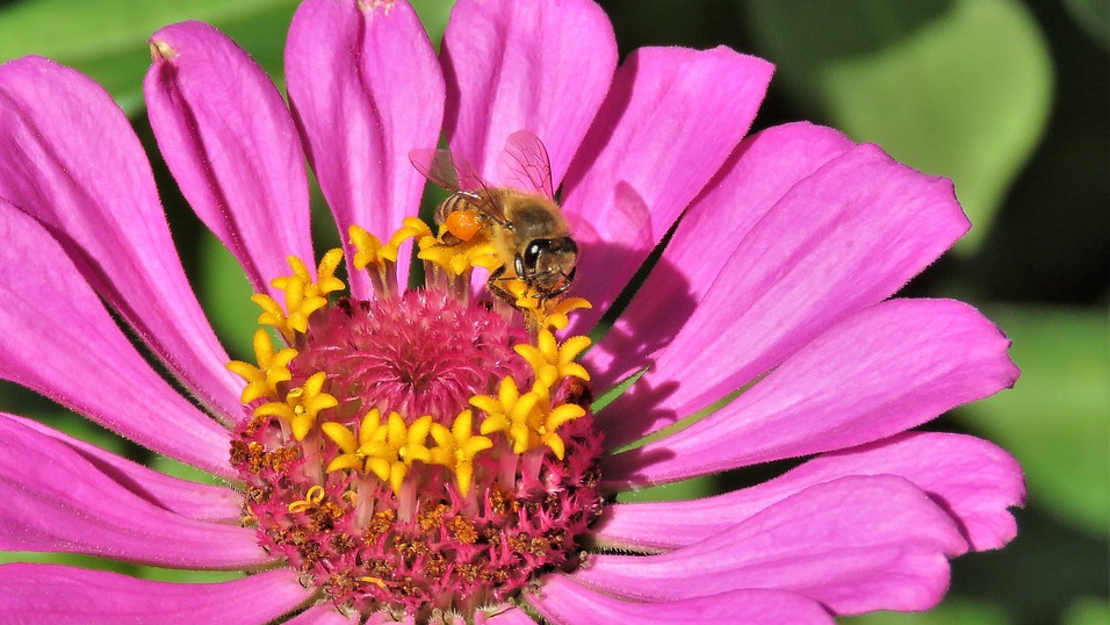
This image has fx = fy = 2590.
Q: Checking: how far is the honeybee from my camera right now?
A: 0.156 m
Q: How far is it from the honeybee at (x=506, y=214) over to the pink zinnia flower at (x=424, y=410)?
A: 0.013 m
